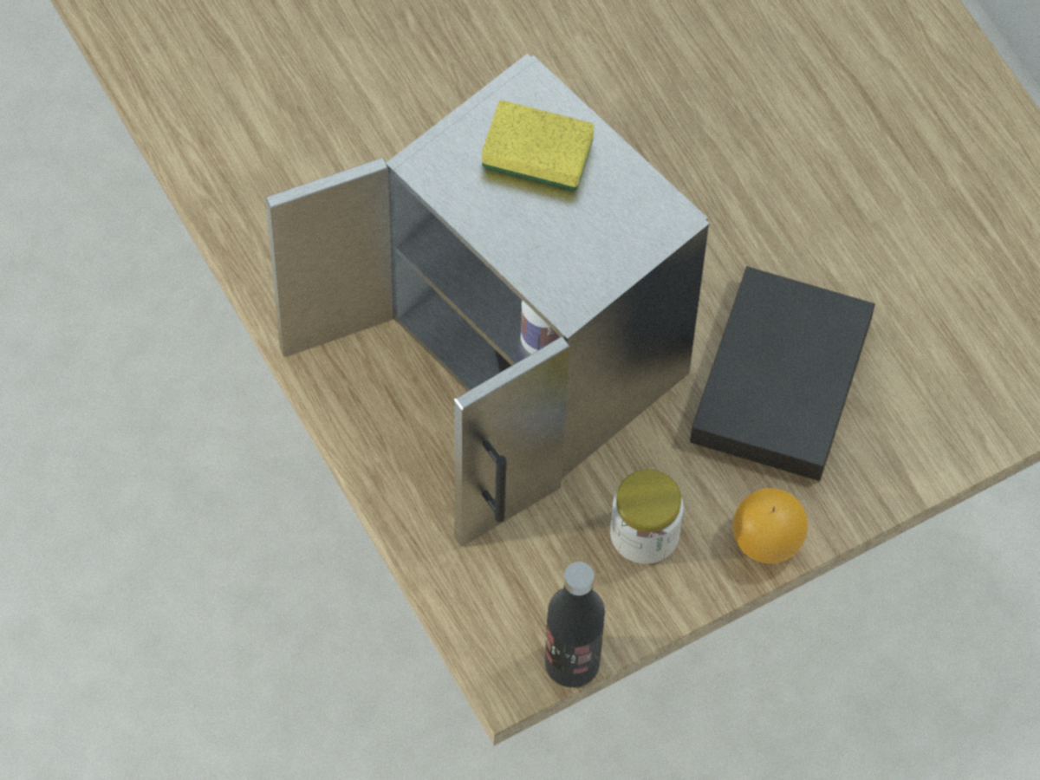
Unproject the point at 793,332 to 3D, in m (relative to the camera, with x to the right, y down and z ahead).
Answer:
(0.305, -0.064, 3.945)

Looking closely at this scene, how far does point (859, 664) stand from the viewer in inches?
189.55

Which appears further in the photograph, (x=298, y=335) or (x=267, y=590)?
(x=267, y=590)

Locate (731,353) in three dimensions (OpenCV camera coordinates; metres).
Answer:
(0.235, -0.041, 3.932)

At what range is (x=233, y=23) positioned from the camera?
416.2 cm

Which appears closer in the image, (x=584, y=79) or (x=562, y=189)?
(x=562, y=189)

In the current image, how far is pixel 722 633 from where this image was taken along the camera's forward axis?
15.851 ft

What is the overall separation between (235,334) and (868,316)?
52.49 inches

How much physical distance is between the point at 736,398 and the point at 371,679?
106.1 centimetres

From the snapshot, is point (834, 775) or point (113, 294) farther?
point (113, 294)

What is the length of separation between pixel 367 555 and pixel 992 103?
3.956ft

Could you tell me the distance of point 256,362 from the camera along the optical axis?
500.7 centimetres

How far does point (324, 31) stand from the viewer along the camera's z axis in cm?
416.0

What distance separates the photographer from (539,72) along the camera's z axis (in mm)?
3739

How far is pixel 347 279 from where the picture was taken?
12.666 ft

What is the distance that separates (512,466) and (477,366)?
221mm

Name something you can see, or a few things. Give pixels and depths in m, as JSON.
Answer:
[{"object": "bottle", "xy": [575, 629], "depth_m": 3.659}, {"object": "box", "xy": [782, 373], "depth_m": 3.922}]

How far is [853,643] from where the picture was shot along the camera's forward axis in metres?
4.83
